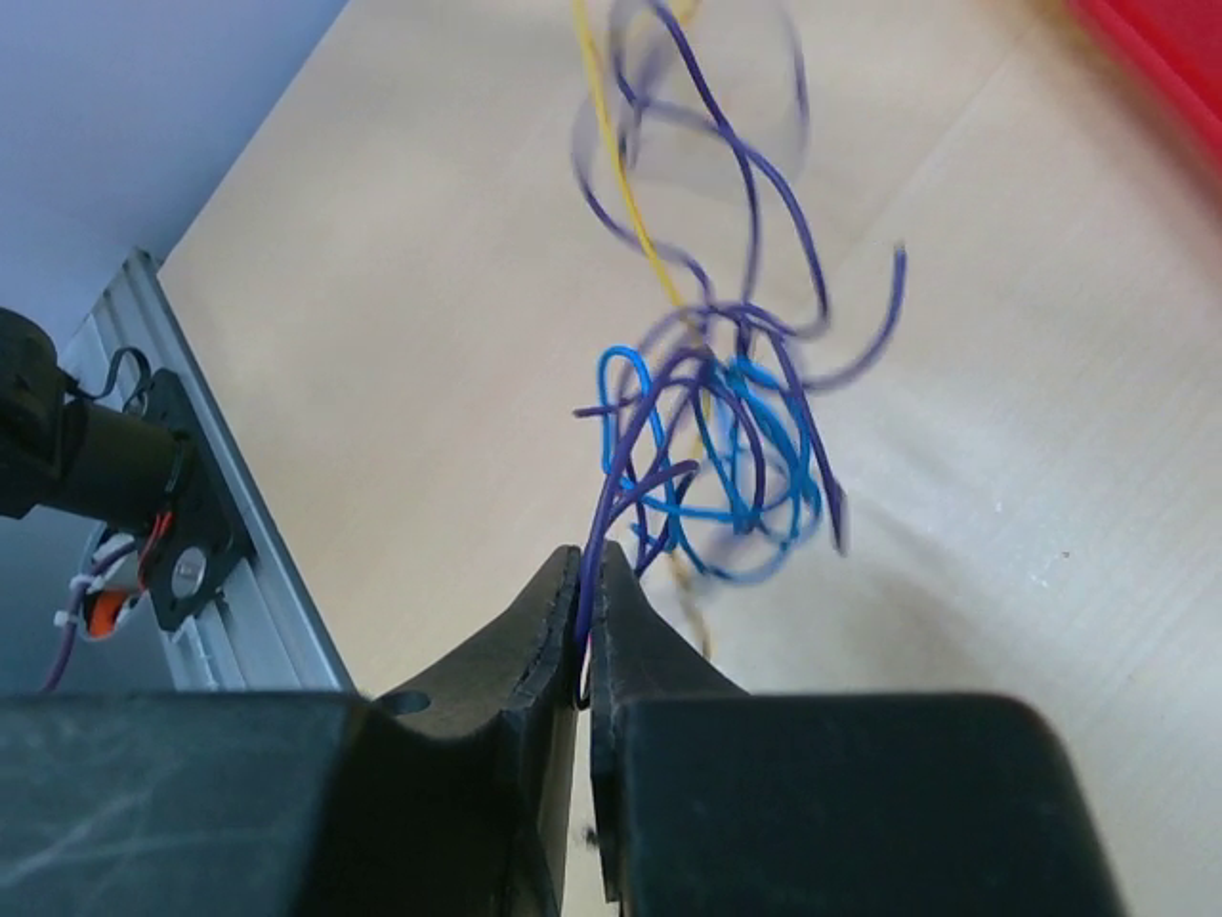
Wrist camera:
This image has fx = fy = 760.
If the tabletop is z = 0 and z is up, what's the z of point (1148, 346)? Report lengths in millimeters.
0 mm
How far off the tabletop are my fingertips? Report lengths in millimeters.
96 mm
